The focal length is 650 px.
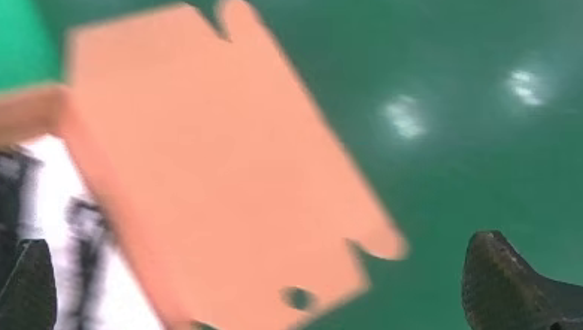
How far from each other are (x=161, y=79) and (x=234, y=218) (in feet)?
0.486

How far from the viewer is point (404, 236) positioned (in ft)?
2.276

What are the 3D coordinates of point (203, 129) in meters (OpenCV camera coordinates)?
(-0.082, -0.032, 0.598)

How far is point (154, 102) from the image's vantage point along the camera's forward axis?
23.02 inches

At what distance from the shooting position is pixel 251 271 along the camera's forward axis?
55.4 cm

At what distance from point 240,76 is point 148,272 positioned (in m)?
0.227

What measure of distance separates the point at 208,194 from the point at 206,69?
0.140 meters

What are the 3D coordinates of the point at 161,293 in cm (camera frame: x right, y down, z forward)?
(-10.9, 10.7, 52.8)

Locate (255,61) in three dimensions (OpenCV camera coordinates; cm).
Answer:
(-3.9, -10.5, 68.0)

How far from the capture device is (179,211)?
0.542m

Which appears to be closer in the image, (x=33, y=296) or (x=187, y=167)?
(x=33, y=296)

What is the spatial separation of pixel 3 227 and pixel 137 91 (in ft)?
0.552

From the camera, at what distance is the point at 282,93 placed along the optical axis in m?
0.679

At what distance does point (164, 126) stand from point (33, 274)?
45.9 centimetres

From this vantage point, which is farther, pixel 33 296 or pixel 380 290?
pixel 380 290

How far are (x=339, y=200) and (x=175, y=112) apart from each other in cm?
18.2

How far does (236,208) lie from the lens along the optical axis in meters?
0.574

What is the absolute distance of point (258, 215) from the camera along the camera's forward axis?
1.911ft

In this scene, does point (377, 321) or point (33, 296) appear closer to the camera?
point (33, 296)

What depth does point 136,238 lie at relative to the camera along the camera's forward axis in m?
0.534

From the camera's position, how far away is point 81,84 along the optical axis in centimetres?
55.5
